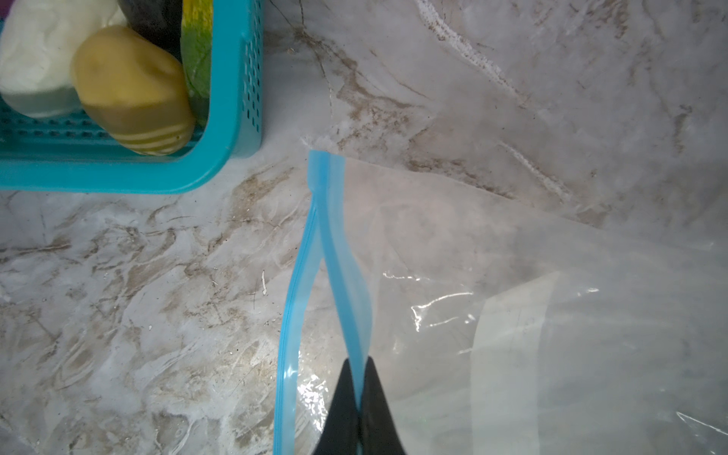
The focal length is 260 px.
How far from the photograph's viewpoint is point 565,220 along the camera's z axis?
20.0 cm

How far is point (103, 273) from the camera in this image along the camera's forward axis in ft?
0.743

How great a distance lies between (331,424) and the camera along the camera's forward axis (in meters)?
0.064

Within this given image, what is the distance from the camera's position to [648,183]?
19.5 centimetres

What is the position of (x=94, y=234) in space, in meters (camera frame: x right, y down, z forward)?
(-0.234, 0.008, 0.226)

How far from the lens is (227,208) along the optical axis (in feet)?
0.713

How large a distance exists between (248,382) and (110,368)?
129mm

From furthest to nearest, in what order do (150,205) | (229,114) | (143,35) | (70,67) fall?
(150,205)
(143,35)
(70,67)
(229,114)

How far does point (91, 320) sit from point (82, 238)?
2.74 inches

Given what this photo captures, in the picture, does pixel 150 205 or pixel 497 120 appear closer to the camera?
pixel 497 120

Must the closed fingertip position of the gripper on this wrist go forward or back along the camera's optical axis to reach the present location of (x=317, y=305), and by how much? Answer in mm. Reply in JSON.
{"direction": "forward", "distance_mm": 121}

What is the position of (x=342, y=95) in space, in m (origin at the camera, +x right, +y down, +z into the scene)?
(-0.013, -0.099, 0.207)

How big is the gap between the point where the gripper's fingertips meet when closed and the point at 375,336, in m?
0.124

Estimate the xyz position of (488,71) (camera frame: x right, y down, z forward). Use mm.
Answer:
(102, -113, 200)

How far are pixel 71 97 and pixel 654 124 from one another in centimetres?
43.9

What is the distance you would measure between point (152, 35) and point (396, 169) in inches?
7.98

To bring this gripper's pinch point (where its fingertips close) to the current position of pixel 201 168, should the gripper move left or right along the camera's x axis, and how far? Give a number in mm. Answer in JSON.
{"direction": "left", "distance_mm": 67}

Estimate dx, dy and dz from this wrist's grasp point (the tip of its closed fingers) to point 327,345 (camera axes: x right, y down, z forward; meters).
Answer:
(-0.025, 0.045, 0.121)

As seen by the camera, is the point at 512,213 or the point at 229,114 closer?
the point at 229,114

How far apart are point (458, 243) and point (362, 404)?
0.160 metres

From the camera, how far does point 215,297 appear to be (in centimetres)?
22.1

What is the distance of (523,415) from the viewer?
0.207 m

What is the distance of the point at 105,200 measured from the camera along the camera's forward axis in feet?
0.734

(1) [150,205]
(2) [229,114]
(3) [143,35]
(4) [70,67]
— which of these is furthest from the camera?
(1) [150,205]

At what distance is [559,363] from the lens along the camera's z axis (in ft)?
0.668

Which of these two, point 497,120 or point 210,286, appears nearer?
point 497,120

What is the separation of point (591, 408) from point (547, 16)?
29.0 cm
